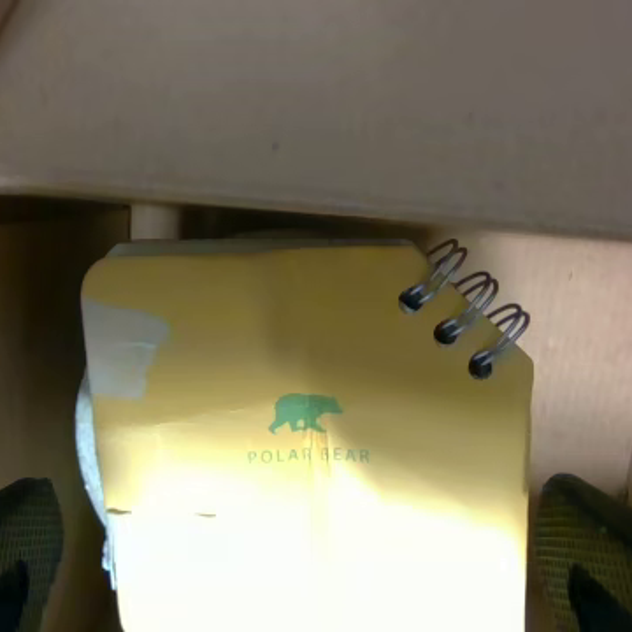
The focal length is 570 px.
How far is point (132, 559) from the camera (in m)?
0.105
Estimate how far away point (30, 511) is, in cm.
9.2
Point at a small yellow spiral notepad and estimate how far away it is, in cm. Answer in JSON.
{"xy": [313, 453], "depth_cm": 10.2}
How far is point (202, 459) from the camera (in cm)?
10.2
